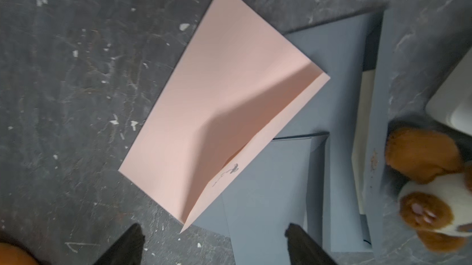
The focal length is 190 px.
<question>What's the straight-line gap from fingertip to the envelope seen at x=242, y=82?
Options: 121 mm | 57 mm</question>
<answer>121 mm</answer>
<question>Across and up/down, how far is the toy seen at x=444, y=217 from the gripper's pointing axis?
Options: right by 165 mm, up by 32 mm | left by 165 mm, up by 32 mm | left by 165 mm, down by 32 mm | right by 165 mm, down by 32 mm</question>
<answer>right by 165 mm, down by 32 mm</answer>
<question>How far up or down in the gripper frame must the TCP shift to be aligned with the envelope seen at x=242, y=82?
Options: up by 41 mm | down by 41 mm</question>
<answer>up by 41 mm</answer>
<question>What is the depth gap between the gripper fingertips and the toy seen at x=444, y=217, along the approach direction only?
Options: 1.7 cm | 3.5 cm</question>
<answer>3.5 cm</answer>
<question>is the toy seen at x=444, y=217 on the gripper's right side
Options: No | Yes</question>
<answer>Yes</answer>
